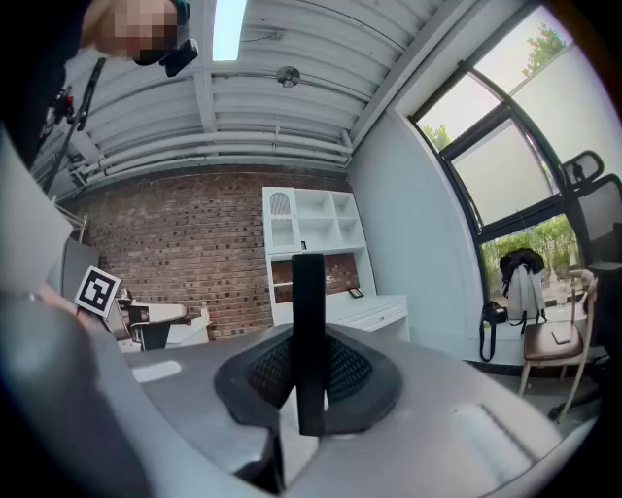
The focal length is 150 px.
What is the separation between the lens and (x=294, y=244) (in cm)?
120.7

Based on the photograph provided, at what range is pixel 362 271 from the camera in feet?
4.992

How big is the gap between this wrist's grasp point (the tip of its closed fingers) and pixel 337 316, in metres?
0.853

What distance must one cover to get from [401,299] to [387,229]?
2.603ft

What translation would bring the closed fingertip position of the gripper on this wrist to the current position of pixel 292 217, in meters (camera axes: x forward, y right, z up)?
(1.157, -0.168, 0.328)

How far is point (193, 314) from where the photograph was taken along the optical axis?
1.052 m

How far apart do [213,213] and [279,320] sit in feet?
4.077

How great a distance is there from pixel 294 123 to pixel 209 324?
2415 millimetres

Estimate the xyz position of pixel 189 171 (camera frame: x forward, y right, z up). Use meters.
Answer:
(1.332, -1.477, 0.926)

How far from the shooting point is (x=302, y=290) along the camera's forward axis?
0.311 feet

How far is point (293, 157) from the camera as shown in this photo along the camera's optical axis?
1657 mm

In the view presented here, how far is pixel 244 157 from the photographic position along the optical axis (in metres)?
1.460

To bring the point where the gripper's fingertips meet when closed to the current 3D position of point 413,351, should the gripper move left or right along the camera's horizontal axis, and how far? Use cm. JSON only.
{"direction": "right", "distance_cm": 5.7}

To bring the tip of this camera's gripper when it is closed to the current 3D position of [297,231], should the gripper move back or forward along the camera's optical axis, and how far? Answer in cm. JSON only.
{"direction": "forward", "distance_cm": 113.8}

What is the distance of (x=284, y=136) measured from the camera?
1.346 meters

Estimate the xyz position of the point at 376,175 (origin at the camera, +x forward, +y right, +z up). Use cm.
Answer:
(154.2, 76.3, 86.3)

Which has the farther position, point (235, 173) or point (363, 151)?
point (363, 151)

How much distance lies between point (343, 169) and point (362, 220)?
35.52 inches

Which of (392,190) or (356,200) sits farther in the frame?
(356,200)

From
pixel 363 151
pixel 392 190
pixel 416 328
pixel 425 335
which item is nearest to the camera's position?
pixel 425 335

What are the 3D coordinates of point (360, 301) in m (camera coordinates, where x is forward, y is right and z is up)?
(1.233, 0.430, -0.469)

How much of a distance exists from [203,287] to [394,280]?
74.87 inches

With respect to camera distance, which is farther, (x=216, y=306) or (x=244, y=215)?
(x=244, y=215)

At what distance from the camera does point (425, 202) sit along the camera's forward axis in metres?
1.053

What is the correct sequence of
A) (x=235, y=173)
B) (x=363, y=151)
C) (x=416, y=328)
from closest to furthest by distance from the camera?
1. (x=416, y=328)
2. (x=235, y=173)
3. (x=363, y=151)

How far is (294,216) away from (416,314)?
58.31 inches

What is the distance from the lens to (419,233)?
1.138 m
